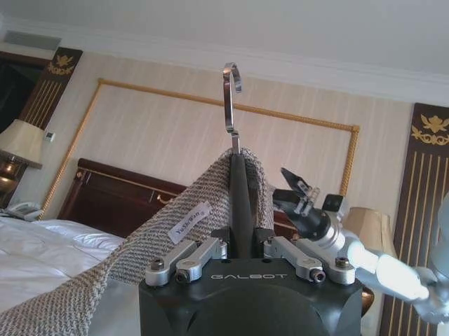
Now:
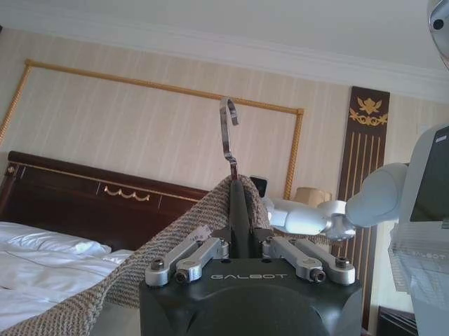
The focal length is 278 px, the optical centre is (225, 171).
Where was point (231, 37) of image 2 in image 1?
[285, 55]
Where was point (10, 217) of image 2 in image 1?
[75, 217]
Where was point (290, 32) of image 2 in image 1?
[346, 48]
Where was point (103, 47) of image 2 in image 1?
[164, 66]
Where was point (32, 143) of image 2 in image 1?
[98, 152]
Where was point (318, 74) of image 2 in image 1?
[376, 90]
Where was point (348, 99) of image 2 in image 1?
[410, 116]
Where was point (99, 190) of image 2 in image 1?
[153, 198]
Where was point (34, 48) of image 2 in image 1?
[106, 69]
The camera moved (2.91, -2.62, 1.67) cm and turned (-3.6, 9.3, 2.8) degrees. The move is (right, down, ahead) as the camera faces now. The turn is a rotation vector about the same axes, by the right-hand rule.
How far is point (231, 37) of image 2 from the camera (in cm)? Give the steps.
Match in image 1: (285, 55)
Lens distortion: small
Without the rotation = (285, 55) rotated by (3.6, -9.3, -2.8) degrees = (234, 35)
Shift in x = 234 - 231 = 3 px, too small to triangulate
Depth by eye ~ 236.3 cm
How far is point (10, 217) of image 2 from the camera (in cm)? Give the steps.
Match in image 1: (75, 217)
Lens distortion: small
Without the rotation = (75, 217) rotated by (3.6, -9.3, -2.8) degrees = (15, 212)
Shift in x = 15 - 10 = 5 px, too small to triangulate
Depth by eye ~ 204.1 cm
